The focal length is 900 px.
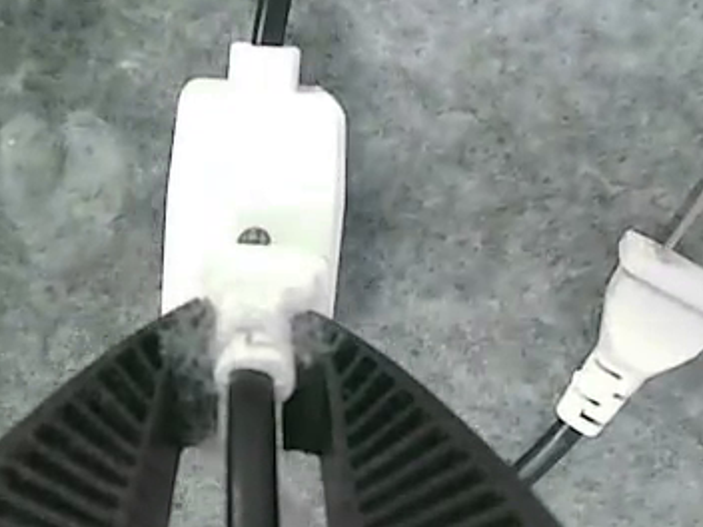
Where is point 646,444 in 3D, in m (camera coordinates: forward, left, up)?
(0.180, -0.057, -0.035)

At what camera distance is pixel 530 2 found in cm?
15.4

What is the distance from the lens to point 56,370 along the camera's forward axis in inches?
7.03

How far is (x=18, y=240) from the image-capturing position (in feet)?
0.56

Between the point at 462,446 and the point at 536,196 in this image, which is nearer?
the point at 462,446

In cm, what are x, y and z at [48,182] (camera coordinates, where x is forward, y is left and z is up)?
(16.5, 5.6, 1.5)

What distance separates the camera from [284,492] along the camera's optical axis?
0.18 meters

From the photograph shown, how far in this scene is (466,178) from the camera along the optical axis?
0.16 m

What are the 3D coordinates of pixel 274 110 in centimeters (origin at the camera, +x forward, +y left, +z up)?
(13.8, 1.2, 2.4)

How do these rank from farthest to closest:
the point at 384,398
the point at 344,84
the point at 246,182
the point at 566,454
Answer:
the point at 566,454
the point at 344,84
the point at 246,182
the point at 384,398

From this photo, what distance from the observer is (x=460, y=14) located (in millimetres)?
155

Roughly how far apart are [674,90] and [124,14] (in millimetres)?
98

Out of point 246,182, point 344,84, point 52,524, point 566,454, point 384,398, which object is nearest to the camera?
point 52,524

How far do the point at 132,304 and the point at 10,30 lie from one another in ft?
0.18

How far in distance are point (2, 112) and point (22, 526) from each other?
97mm

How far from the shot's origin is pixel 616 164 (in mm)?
163

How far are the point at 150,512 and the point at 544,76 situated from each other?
3.94 inches

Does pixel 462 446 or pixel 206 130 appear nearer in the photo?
pixel 462 446

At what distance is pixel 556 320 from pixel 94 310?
0.289 ft

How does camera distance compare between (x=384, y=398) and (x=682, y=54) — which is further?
(x=682, y=54)

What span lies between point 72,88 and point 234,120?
0.04 m

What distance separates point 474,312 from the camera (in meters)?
0.17

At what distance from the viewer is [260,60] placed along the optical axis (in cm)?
13.7
